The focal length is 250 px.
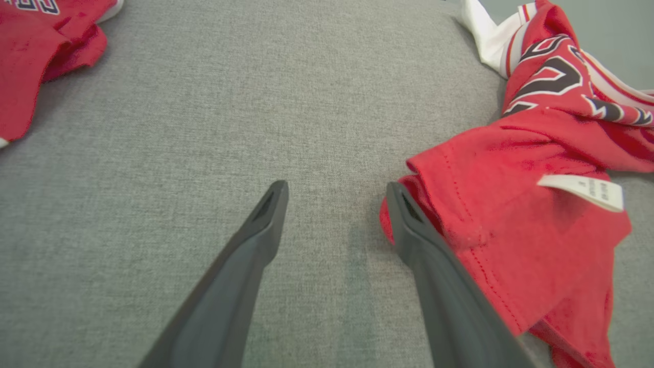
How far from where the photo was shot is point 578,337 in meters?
0.116

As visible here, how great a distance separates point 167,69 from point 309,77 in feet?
0.305

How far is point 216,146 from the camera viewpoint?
139 millimetres

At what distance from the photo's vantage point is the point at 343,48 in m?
0.202

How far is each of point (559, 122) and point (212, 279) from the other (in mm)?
197

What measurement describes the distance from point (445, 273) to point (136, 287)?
0.123 meters

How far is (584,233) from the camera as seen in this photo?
0.398 ft

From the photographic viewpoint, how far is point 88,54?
0.142 m

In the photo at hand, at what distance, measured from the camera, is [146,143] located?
5.21 inches

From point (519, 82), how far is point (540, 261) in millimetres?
150

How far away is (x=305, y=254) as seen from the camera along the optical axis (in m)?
0.124

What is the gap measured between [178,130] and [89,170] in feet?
0.153

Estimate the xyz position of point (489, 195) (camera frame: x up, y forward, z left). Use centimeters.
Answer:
(-0.9, 11.1, -7.3)

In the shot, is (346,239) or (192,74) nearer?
(346,239)

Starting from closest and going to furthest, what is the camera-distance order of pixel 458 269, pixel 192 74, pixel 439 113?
pixel 458 269, pixel 192 74, pixel 439 113

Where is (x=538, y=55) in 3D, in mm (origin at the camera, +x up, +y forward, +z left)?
(96, 190, -168)

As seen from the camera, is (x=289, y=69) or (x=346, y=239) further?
(x=289, y=69)

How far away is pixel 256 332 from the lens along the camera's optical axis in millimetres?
107

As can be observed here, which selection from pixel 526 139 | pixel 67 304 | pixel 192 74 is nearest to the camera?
pixel 67 304

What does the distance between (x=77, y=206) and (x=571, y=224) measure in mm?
243

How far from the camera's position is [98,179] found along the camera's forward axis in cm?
12.0

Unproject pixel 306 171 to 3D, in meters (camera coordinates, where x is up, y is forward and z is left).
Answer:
(0.003, 0.143, 0.012)

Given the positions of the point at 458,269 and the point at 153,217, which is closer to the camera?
the point at 458,269
